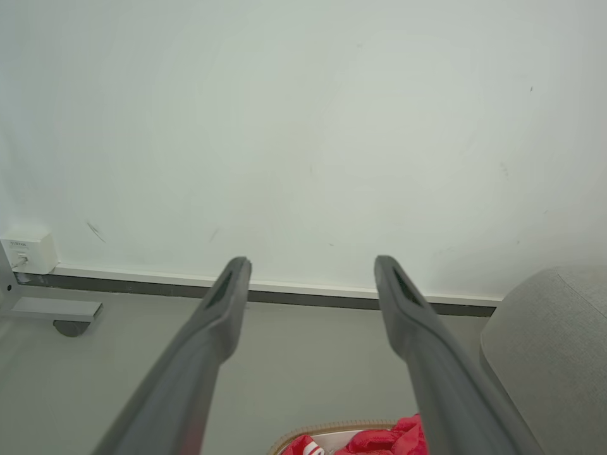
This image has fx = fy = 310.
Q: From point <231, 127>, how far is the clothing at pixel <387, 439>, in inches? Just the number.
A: 23.4
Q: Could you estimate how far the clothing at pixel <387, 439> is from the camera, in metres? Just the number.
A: 0.412
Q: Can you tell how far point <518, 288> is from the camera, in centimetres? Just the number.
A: 59.5
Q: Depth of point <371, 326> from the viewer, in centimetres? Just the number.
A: 81.5
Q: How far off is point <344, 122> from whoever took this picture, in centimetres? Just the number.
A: 62.6
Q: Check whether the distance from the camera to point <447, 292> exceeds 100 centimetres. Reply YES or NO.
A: NO.
